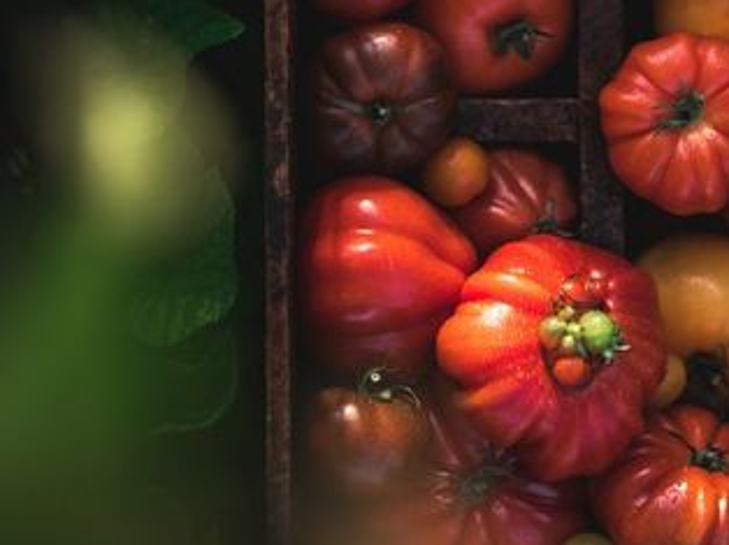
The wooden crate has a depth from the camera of 4.2 feet.
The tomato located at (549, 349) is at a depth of 4.0 feet.
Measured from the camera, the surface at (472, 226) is 4.3 feet away.
